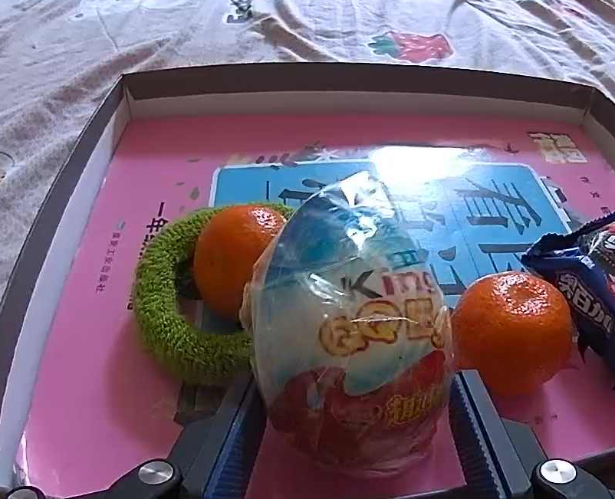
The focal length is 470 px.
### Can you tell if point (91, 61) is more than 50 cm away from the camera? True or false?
false

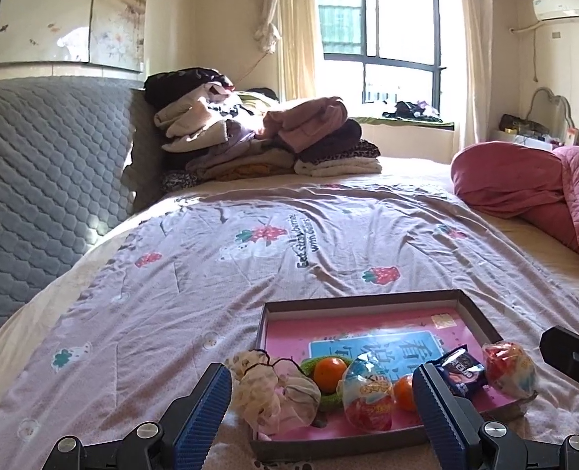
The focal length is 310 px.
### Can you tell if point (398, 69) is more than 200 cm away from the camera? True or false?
true

